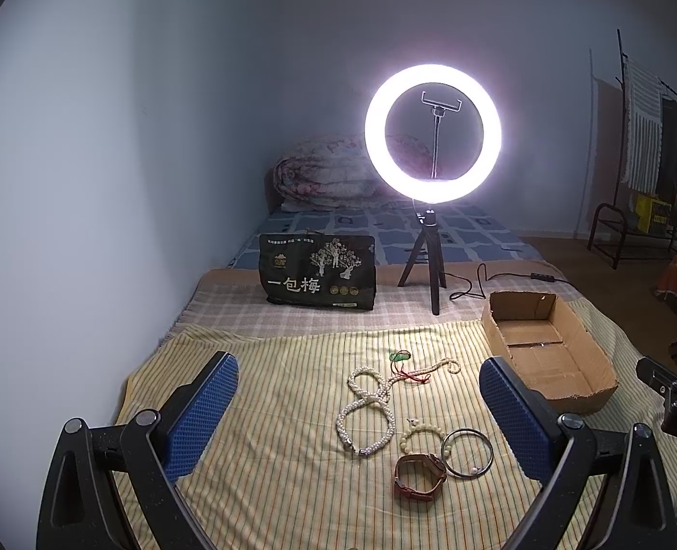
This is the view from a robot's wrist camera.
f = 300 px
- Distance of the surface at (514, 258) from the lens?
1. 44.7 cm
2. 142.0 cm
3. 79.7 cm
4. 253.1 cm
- 3
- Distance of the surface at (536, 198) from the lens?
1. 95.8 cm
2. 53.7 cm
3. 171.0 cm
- 3
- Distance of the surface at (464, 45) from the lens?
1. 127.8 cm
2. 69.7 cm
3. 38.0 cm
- 1
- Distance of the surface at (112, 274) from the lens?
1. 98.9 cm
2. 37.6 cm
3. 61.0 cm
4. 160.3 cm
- 2
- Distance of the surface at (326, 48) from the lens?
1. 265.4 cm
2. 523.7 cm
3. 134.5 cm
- 3
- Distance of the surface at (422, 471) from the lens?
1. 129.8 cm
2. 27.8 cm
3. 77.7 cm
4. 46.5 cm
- 2
